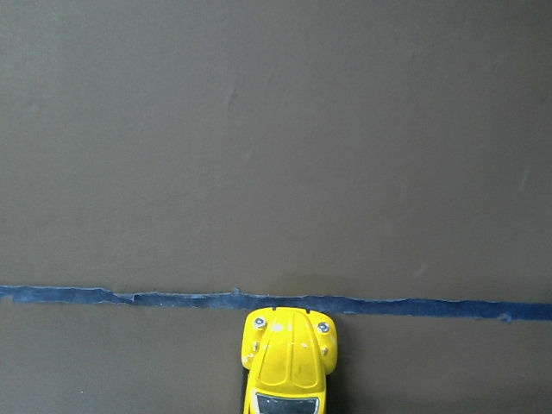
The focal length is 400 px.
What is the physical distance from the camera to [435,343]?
0.215 meters

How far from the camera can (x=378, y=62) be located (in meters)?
0.199

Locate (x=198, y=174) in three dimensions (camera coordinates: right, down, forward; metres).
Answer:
(-0.040, -0.018, 0.206)

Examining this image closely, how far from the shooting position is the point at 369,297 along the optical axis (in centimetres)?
21.3

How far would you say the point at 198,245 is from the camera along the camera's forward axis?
211mm

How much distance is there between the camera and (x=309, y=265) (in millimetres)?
211

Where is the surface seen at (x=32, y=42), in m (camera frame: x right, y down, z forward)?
(-0.122, -0.083, 0.199)

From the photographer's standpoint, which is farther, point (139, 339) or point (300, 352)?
point (139, 339)

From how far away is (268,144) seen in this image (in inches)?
8.04

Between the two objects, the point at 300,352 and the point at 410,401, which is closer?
the point at 300,352

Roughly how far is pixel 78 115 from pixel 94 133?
0.012m

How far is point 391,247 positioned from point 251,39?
0.127 metres

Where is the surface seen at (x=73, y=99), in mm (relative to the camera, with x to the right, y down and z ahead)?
(-102, -55, 202)

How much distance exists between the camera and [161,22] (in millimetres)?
198

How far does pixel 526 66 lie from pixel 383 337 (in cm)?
15.6

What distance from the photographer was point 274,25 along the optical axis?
0.648 feet

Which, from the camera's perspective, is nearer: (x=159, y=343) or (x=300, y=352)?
(x=300, y=352)

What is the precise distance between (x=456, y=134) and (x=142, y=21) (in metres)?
0.166

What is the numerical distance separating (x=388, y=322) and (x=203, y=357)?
10.1 centimetres

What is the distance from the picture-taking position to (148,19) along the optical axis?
0.648ft

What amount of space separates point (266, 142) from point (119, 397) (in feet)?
0.529
